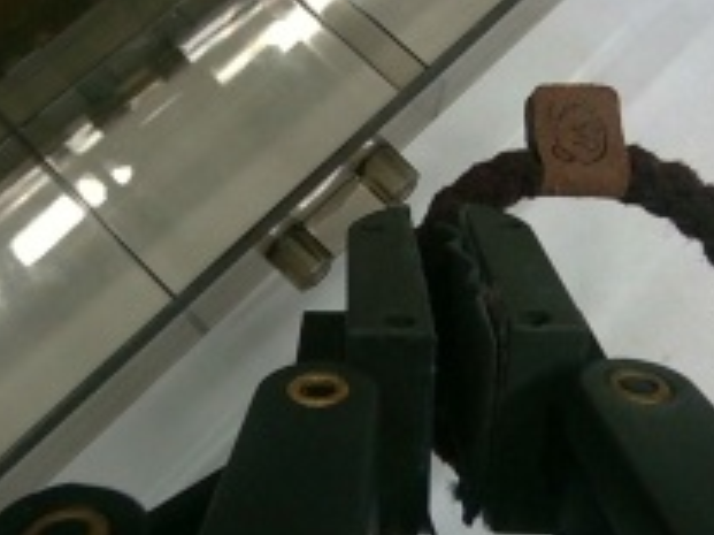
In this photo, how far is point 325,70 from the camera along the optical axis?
0.216 metres

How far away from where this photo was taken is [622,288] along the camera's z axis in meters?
0.194

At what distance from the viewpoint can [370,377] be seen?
7.2 centimetres

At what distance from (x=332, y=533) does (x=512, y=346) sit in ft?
0.101

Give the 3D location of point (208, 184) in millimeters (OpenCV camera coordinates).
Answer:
(-41, -23, 206)

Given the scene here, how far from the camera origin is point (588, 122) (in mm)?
98

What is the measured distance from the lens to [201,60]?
21.8 centimetres

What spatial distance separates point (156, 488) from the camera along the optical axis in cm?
18.1

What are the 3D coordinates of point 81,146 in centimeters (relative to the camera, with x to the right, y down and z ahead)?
(-7.7, -3.4, 21.0)

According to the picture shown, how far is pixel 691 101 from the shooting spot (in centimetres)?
21.0

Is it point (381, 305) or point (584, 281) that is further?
point (584, 281)

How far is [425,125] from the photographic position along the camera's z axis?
7.84 inches

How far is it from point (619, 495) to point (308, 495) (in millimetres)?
26

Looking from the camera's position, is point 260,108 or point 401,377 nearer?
point 401,377

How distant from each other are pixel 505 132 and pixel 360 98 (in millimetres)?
42

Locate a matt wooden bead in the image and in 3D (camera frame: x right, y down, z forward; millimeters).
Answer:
(577,143), at (29, -16, 97)

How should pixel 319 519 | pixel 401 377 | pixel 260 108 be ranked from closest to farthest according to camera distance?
1. pixel 319 519
2. pixel 401 377
3. pixel 260 108

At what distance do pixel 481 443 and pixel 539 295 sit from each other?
0.018m
